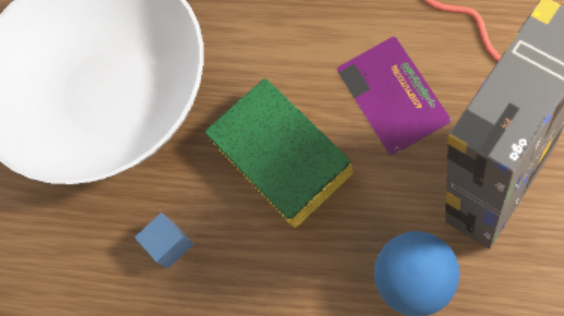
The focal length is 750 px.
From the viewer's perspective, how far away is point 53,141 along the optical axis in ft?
1.978

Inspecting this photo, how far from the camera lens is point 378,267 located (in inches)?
19.15

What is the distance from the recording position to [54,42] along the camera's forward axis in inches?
24.78

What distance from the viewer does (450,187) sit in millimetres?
444

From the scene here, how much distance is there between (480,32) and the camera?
568mm
